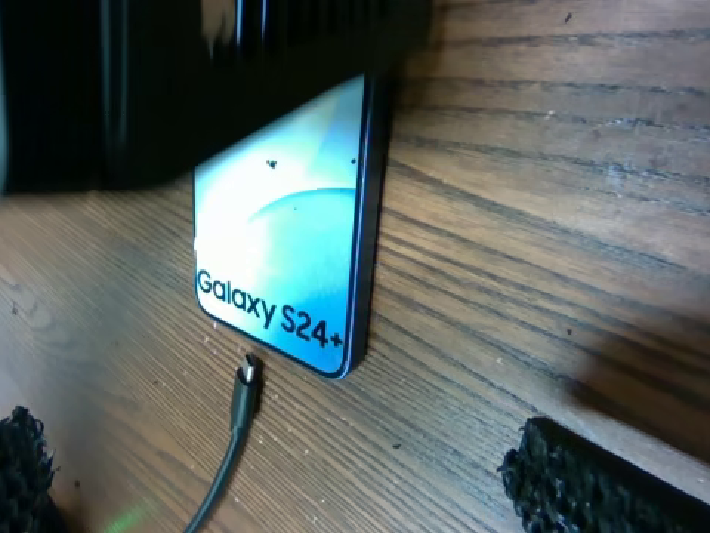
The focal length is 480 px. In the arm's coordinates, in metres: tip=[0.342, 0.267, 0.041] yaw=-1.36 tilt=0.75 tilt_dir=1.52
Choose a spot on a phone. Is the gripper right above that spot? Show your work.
Phone: pixel (287, 190)
Going straight down, the gripper lands at: (417, 356)
Gap right in the picture ≈ -0.042 m
Gap up in the picture ≈ 0.043 m
Picture right, in the arm's axes = (cos(yaw), sin(yaw)) = (cos(-1.36), sin(-1.36)) = (0.209, -0.978)
Picture up, in the arm's axes = (-sin(yaw), cos(yaw)) = (0.978, 0.209)
Move = gap right * picture right + gap up * picture up = -0.042 * (0.209, -0.978) + 0.043 * (0.978, 0.209) = (0.033, 0.050) m
New position = tip + move = (0.342, 0.267) + (0.033, 0.050) = (0.375, 0.317) m
Distance to move = sqrt(0.033^2 + 0.050^2) = 0.060 m
Lined up (within 0.02 m)? 0.060 >= 0.02, so no
